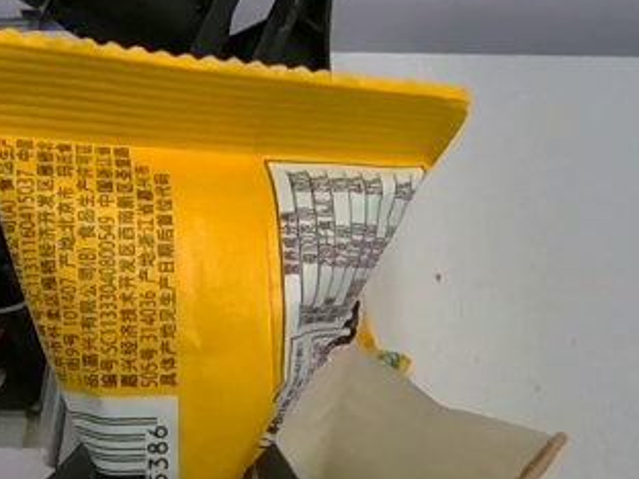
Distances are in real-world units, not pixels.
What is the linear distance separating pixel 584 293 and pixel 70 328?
0.539 meters

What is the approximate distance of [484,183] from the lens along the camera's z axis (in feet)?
2.157

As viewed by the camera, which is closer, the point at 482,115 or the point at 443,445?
the point at 443,445

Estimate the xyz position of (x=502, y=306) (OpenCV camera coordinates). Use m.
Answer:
(0.127, 0.048, 0.581)

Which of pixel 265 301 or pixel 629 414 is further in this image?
pixel 629 414

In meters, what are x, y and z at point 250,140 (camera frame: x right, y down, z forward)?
(-0.010, -0.014, 0.114)

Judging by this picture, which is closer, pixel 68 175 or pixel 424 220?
pixel 68 175

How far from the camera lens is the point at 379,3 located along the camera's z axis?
2.513ft

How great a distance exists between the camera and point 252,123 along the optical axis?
0.113 metres

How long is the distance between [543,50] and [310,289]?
0.751 metres

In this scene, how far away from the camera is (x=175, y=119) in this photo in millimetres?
108

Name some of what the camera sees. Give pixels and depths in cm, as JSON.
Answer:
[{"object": "yellow wrapper", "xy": [179, 291], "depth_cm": 10.6}]

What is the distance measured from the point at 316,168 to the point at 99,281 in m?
0.035

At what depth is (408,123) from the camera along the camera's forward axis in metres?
0.122

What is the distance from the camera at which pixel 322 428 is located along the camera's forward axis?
0.326 meters

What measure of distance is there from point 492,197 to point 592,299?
11.2 centimetres

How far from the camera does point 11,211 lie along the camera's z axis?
0.332 ft

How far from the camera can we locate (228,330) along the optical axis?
0.109 meters
